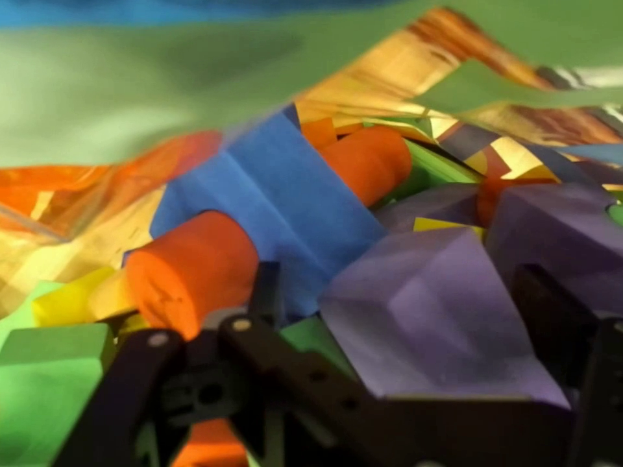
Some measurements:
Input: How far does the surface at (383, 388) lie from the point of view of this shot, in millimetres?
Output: 136 millimetres
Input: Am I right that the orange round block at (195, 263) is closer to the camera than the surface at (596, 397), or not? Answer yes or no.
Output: no
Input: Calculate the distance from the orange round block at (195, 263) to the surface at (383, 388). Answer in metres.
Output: 0.073 metres
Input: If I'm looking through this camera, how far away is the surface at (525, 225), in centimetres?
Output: 16.8 centimetres
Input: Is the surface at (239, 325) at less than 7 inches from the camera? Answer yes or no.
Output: yes
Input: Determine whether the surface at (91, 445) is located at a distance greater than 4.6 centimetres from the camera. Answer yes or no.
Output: yes
